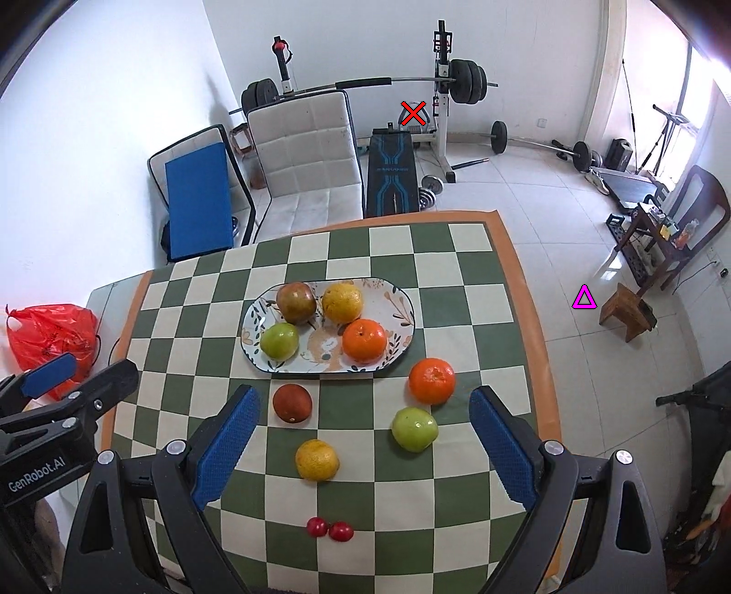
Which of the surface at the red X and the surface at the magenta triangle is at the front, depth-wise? the surface at the magenta triangle
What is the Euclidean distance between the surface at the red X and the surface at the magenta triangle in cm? 170.4 cm
